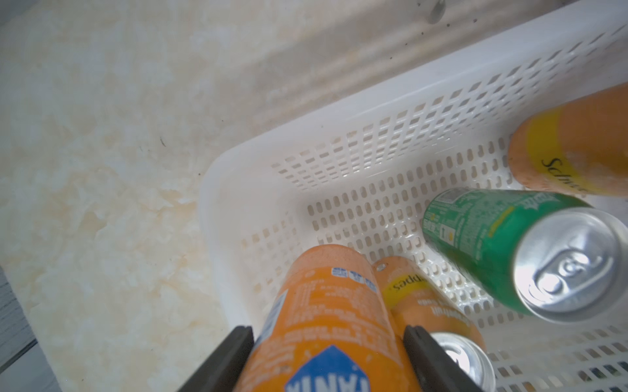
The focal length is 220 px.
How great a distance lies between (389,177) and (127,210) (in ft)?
0.969

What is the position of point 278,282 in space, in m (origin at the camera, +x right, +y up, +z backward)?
(-0.033, -0.057, -0.175)

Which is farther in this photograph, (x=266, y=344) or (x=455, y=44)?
(x=455, y=44)

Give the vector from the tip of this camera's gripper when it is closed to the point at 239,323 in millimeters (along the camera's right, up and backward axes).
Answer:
(-52, -20, -44)

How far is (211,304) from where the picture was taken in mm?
258

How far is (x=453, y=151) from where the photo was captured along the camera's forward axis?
0.208m

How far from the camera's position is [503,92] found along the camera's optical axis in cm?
13.8

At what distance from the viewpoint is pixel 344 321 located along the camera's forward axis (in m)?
0.073

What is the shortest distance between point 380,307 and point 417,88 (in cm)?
10.5

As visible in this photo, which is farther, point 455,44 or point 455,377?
point 455,44

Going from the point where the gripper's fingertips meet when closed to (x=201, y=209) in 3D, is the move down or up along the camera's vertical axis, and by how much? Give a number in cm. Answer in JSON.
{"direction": "up", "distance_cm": 4.8}

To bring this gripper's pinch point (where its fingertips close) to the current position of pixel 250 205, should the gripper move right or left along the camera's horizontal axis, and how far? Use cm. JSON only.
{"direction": "left", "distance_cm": 4.9}

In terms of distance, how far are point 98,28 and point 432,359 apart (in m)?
0.385

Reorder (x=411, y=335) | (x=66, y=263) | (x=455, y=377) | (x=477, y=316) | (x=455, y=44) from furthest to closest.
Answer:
(x=66, y=263) > (x=477, y=316) > (x=455, y=44) > (x=411, y=335) > (x=455, y=377)

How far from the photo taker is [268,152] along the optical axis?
12.9cm

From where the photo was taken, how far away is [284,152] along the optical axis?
13.1 cm

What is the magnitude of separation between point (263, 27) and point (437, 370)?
272 millimetres

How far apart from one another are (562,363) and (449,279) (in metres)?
0.105

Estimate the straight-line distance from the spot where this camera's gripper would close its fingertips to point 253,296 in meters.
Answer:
0.069

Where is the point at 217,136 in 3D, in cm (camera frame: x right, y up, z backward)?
(-11.0, 6.8, -23.2)

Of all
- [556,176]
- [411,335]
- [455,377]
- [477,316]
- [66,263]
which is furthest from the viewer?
[66,263]

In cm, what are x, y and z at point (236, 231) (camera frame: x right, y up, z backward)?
(-5.5, -1.6, -14.4)

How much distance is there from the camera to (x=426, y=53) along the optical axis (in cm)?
20.2

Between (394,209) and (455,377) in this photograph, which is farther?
(394,209)

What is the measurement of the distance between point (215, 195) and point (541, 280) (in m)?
0.178

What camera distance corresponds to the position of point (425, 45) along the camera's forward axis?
0.659 feet

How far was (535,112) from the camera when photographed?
0.188 m
